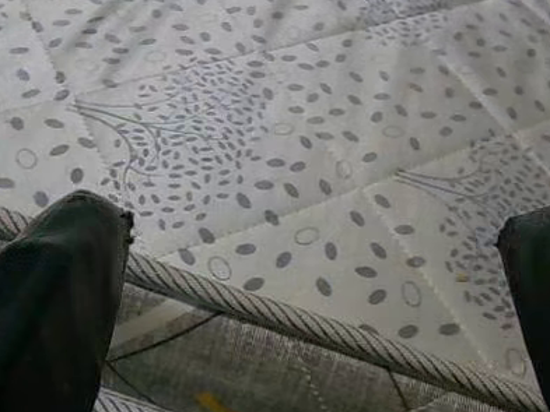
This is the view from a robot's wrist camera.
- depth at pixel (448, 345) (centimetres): 23
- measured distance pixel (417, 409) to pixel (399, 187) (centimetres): 10
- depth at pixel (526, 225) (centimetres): 9
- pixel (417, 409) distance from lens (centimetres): 22
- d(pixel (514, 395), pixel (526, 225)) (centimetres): 16
